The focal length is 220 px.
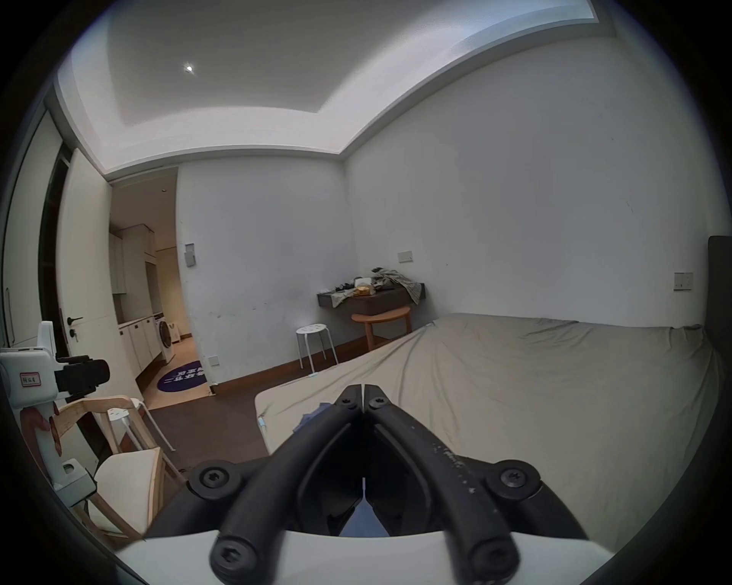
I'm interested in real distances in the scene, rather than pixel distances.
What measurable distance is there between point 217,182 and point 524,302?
9.095ft

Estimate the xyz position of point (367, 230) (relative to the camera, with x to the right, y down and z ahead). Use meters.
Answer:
(0.015, -0.696, 2.330)

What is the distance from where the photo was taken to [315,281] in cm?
226.4

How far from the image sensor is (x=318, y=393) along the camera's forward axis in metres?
0.811

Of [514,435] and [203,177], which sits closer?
[514,435]

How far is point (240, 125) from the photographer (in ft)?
4.965

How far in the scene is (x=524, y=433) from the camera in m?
0.389

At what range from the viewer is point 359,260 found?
2567 millimetres

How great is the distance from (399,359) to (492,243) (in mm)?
986

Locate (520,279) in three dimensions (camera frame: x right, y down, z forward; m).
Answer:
(0.987, -0.085, 1.157)

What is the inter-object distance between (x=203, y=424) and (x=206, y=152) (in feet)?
8.000

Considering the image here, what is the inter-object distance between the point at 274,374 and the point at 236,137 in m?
2.537

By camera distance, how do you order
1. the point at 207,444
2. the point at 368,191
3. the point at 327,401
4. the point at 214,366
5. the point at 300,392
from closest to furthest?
the point at 327,401 < the point at 300,392 < the point at 207,444 < the point at 214,366 < the point at 368,191

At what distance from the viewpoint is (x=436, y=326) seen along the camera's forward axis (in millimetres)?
1408

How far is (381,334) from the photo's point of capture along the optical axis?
2.445m

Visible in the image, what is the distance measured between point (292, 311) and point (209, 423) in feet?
4.365

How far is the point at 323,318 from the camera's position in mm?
2314

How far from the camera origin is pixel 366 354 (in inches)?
45.16

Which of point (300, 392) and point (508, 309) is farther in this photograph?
point (508, 309)

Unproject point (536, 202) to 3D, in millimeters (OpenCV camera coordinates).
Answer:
(1021, -540, 955)

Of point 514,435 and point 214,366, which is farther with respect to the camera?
point 214,366

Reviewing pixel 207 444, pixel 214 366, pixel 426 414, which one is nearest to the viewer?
pixel 426 414

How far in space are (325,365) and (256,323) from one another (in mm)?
819
